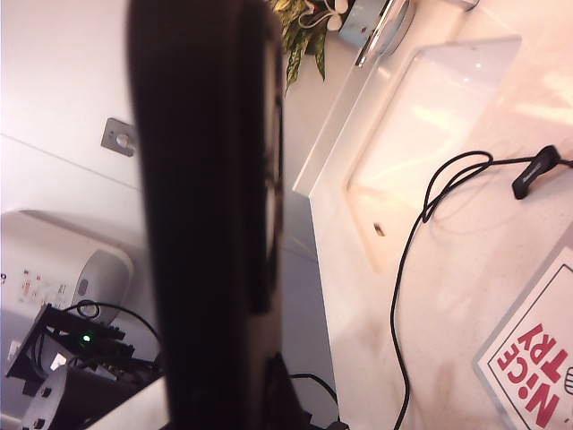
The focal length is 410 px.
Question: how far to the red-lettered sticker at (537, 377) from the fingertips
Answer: 19.0 centimetres.

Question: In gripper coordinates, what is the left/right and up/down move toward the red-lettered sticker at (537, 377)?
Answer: Right by 13.7 centimetres; down by 10.5 centimetres.

